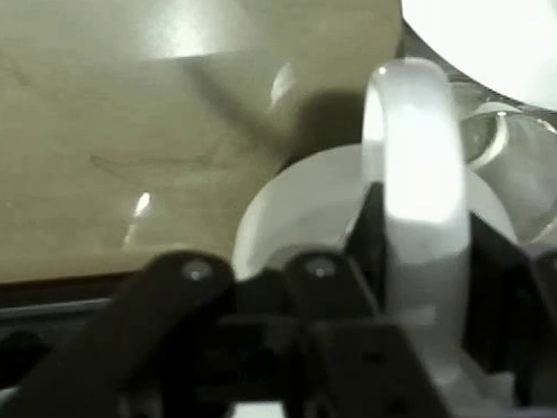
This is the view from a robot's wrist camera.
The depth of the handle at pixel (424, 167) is 14.8 centimetres.
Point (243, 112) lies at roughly 25.1 centimetres from the camera.
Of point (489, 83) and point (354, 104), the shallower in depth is point (354, 104).
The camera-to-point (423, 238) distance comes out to 14.3 centimetres.
